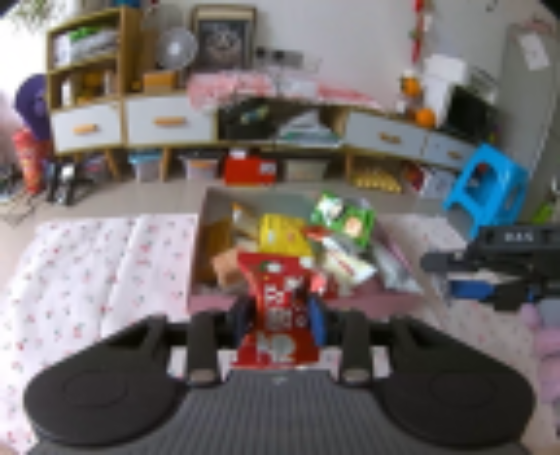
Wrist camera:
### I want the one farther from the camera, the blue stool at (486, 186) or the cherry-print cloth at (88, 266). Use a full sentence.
Depth comparison of the blue stool at (486, 186) and the cherry-print cloth at (88, 266): the farther is the blue stool.

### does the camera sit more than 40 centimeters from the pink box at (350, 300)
no

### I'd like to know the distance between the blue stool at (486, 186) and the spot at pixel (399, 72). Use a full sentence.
The straight-line distance between the blue stool at (486, 186) and the spot at pixel (399, 72) is 83.6 centimeters.

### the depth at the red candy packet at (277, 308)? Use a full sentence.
Judging by eye, the red candy packet at (277, 308) is 13.5 centimeters from the camera.

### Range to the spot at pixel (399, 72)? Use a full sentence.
Measured from the camera, the spot at pixel (399, 72) is 110.6 centimeters away.

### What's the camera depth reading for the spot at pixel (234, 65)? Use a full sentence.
The distance from the camera to the spot at pixel (234, 65) is 100.2 centimeters.

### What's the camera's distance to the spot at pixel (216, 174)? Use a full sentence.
The range from the camera to the spot at pixel (216, 174) is 111.4 centimeters.

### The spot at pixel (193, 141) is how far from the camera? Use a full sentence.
The spot at pixel (193, 141) appears at a camera distance of 96.5 centimeters.

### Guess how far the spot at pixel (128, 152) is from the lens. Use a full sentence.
Seen from the camera, the spot at pixel (128, 152) lies at a depth of 100.6 centimeters.

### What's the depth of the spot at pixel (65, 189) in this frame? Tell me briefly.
The depth of the spot at pixel (65, 189) is 84.7 centimeters.

